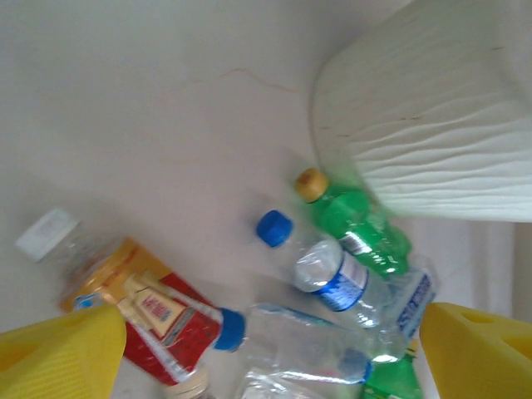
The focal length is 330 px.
Which half of the photo could be discarded by mistake without losing the green bottle at (x=392, y=380), right or left?
A) left
B) right
A) left
Suppose the green bottle at (x=392, y=380) stays put and the yellow cap at (x=311, y=184) is blown away from it. Would the yellow cap at (x=311, y=184) drift to the right in the photo?
A) yes
B) no
B) no
Which of the yellow cap at (x=311, y=184) or the green bottle at (x=392, y=380) has the larger y coordinate if y increases upward in the image?
A) the green bottle
B) the yellow cap
B) the yellow cap
